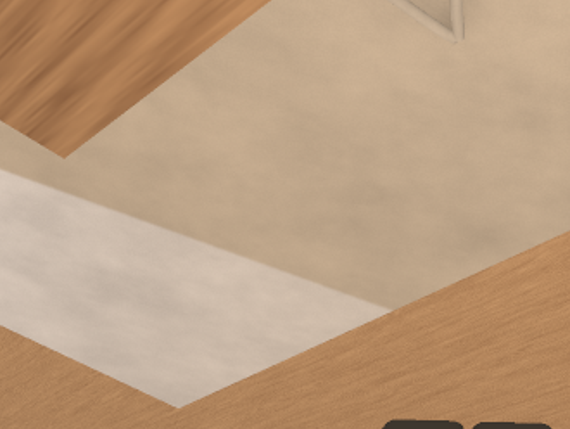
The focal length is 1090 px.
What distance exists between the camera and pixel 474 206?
0.496 metres

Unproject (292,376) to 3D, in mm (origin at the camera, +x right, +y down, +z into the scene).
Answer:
(21, 435, 2931)

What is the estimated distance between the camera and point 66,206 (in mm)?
583

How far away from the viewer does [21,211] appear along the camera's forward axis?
59.8cm

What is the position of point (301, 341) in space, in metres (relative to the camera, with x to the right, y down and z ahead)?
(0.010, 0.076, 0.648)

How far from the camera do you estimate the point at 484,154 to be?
0.464 meters

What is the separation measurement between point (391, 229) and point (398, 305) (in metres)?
0.073

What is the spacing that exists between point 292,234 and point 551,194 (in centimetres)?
13.9

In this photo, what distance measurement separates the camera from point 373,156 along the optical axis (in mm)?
484

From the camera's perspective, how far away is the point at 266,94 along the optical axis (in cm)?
46.7

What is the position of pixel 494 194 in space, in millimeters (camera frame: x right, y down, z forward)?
(94, -9, 485)

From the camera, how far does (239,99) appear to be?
1.556ft

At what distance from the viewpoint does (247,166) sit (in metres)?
0.514

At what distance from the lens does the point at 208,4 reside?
430 mm
